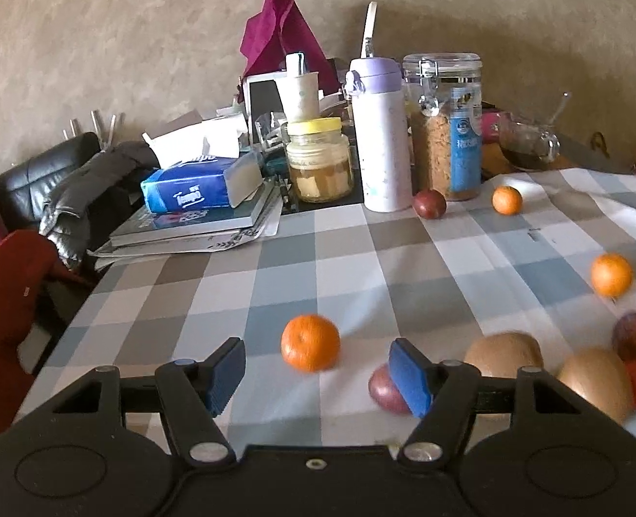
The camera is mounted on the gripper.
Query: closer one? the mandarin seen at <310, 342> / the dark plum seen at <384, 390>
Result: The dark plum
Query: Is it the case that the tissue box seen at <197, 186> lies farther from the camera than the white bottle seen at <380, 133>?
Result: Yes
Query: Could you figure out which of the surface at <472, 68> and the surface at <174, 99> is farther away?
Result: The surface at <174, 99>
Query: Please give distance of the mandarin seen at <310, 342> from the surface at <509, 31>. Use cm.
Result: 168.8 centimeters
